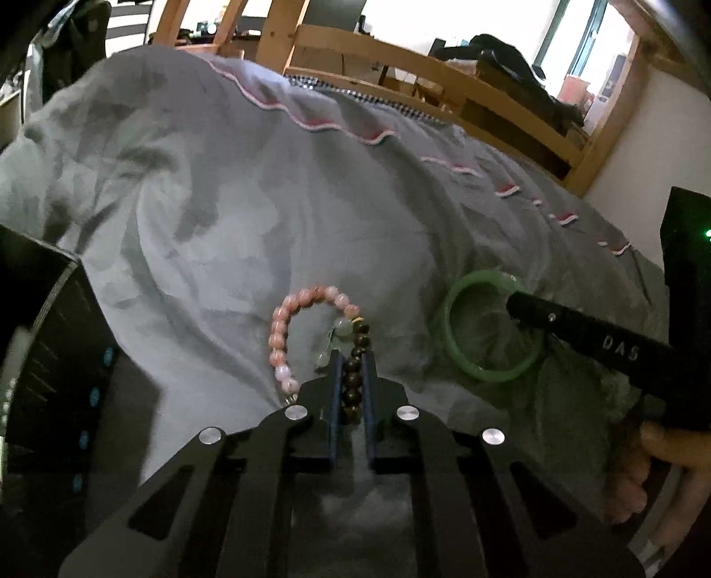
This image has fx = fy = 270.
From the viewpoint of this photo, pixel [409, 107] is 62.1 centimeters away.
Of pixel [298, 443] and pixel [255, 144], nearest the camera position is pixel [298, 443].
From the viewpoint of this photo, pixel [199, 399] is 10.1 centimeters away.
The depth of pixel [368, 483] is 10.1 centimeters.
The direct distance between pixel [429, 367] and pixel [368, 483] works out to 7.4 centimeters.
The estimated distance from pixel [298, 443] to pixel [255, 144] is 23.2 centimeters.
